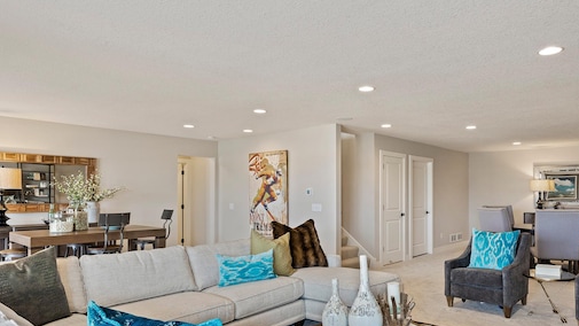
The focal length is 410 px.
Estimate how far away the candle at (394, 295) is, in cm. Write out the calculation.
Endpoints: (397, 281), (397, 311)
Real span ≈ 18.0 cm
Span in the image = 311 − 281 = 30 px
Distance = focal length × real span ÷ span in the image = 410 × 18.0 ÷ 30 = 246.0 cm
